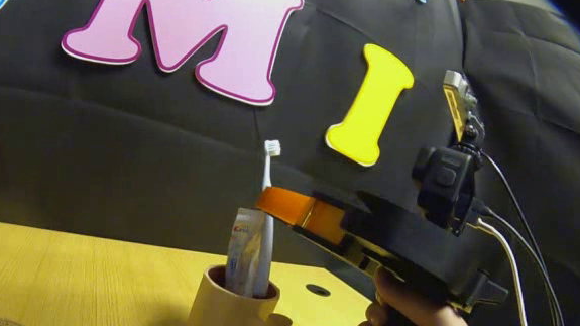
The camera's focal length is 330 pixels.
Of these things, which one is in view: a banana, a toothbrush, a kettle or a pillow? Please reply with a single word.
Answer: Toothbrush
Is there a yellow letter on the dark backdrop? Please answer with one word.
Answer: Yes
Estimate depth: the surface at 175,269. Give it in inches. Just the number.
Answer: 17.4
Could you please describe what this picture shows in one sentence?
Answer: A handheld gripper with orange fingers reaches toward a toothbrush and a tube of toothpaste standing in a cup on a wooden table, with colourful letters on a dark backdrop behind.
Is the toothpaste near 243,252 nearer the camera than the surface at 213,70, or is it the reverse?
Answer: toothpaste near 243,252
